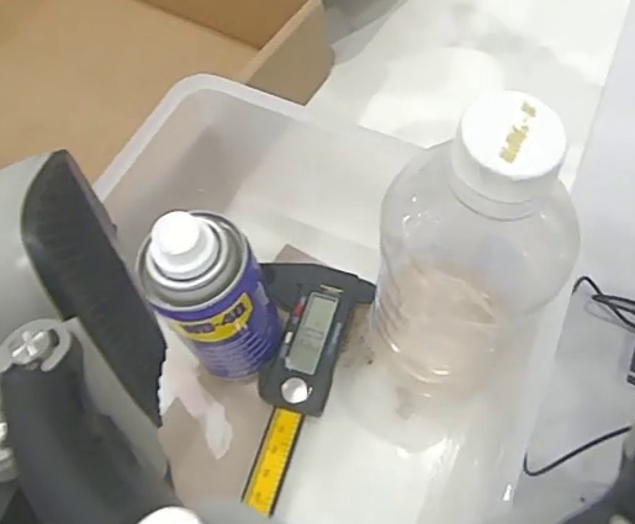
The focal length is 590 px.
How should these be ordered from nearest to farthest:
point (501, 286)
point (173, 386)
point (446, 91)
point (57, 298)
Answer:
point (57, 298) → point (501, 286) → point (173, 386) → point (446, 91)

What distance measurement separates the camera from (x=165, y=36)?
0.431m

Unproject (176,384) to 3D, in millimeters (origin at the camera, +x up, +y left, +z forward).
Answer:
(-60, 70, 319)

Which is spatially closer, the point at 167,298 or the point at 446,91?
the point at 167,298

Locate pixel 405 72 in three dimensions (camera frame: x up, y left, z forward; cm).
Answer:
(13.3, -6.1, 40.1)

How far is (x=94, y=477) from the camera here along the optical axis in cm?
7.8

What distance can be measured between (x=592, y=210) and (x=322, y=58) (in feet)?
2.968

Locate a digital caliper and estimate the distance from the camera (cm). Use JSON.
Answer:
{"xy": [310, 337], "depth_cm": 30.6}

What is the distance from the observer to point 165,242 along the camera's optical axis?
220 millimetres

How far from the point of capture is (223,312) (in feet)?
0.779

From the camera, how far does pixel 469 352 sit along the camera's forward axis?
235 millimetres

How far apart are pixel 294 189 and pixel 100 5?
253 millimetres

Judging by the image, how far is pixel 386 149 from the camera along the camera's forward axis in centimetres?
25.9

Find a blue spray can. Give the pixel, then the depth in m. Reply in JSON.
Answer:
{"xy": [211, 302], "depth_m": 0.228}

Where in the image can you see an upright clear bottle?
[474,248]

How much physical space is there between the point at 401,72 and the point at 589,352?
742 millimetres

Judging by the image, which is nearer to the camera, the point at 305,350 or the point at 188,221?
the point at 188,221

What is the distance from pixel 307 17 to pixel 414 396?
224mm

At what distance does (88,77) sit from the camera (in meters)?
0.418

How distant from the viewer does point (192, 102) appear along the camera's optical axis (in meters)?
0.285
